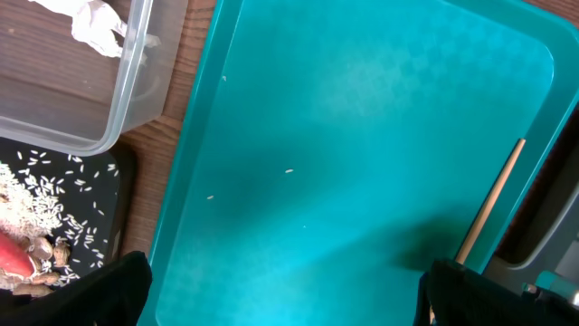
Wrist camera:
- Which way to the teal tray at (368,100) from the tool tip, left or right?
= right
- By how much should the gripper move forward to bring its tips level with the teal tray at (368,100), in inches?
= 7
